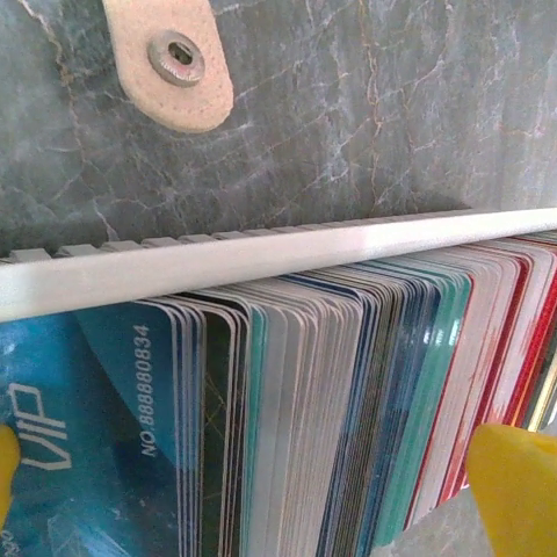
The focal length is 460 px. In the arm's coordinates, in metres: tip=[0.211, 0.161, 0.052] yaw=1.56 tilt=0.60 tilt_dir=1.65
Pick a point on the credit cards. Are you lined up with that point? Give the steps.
Credit cards: pixel (330, 406)
Spot straight below the gripper: (243, 445)
Gap right in the picture ≈ 0.014 m
Gap up in the picture ≈ 0.009 m
Picture right, in the arm's axes = (cos(yaw), sin(yaw)) = (cos(1.56), sin(1.56)) = (0.011, 1.000)
Picture up, in the arm's axes = (-sin(yaw), cos(yaw)) = (-1.000, 0.011)
Move = gap right * picture right + gap up * picture up = 0.014 * (0.011, 1.000) + 0.009 * (-1.000, 0.011) = (-0.009, 0.014) m
Target = tip + move = (0.211, 0.161) + (-0.009, 0.014) = (0.202, 0.175) m
Length of the move = sqrt((-0.009)^2 + 0.014^2) = 0.017 m
Lined up (within 0.02 m)? 0.017 < 0.02, so yes
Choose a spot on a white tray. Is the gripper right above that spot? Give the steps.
White tray: pixel (214, 258)
Spot straight below the gripper: (243, 445)
Gap right in the picture ≈ -0.005 m
Gap up in the picture ≈ 0.042 m
Picture right, in the arm's axes = (cos(yaw), sin(yaw)) = (cos(1.56), sin(1.56)) = (0.011, 1.000)
Picture up, in the arm's axes = (-sin(yaw), cos(yaw)) = (-1.000, 0.011)
Move = gap right * picture right + gap up * picture up = -0.005 * (0.011, 1.000) + 0.042 * (-1.000, 0.011) = (-0.042, -0.005) m
Target = tip + move = (0.211, 0.161) + (-0.042, -0.005) = (0.169, 0.156) m
Length of the move = sqrt((-0.042)^2 + (-0.005)^2) = 0.042 m
Lined up (within 0.02 m)? 0.042 >= 0.02, so no
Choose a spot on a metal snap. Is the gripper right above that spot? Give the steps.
Metal snap: pixel (176, 52)
Spot straight below the gripper: (243, 445)
Gap right in the picture ≈ -0.001 m
Gap up in the picture ≈ 0.073 m
Picture right, in the arm's axes = (cos(yaw), sin(yaw)) = (cos(1.56), sin(1.56)) = (0.011, 1.000)
Picture up, in the arm's axes = (-sin(yaw), cos(yaw)) = (-1.000, 0.011)
Move = gap right * picture right + gap up * picture up = -0.001 * (0.011, 1.000) + 0.073 * (-1.000, 0.011) = (-0.073, 0.000) m
Target = tip + move = (0.211, 0.161) + (-0.073, 0.000) = (0.138, 0.161) m
Length of the move = sqrt((-0.073)^2 + 0.000^2) = 0.073 m
Lined up (within 0.02 m)? 0.073 >= 0.02, so no
